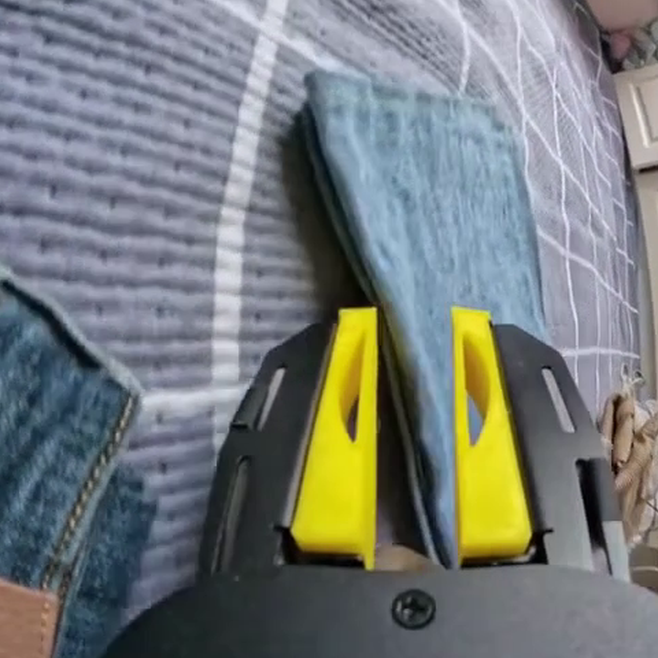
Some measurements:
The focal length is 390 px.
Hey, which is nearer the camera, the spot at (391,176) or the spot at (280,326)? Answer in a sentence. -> That would be the spot at (280,326).
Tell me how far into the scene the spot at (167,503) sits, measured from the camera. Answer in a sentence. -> It's 263 mm away.
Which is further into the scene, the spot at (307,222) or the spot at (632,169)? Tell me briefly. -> The spot at (632,169).
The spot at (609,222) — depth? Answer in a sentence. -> The depth is 1767 mm.
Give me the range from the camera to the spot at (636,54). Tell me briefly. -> Depth: 2128 mm.
